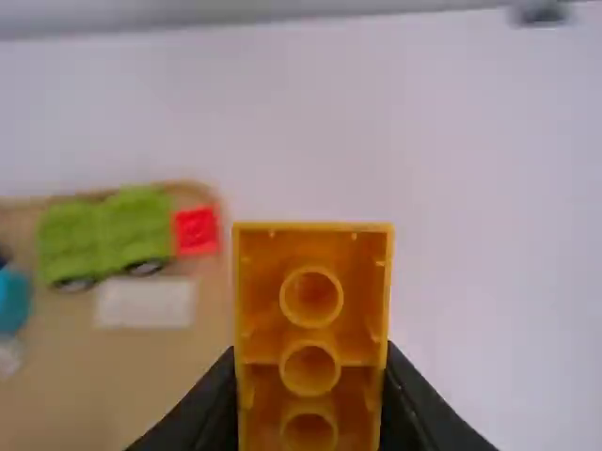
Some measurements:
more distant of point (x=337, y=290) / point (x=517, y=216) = Point (x=517, y=216).
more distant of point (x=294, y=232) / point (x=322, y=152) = Point (x=322, y=152).
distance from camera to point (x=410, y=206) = 12.8 inches.
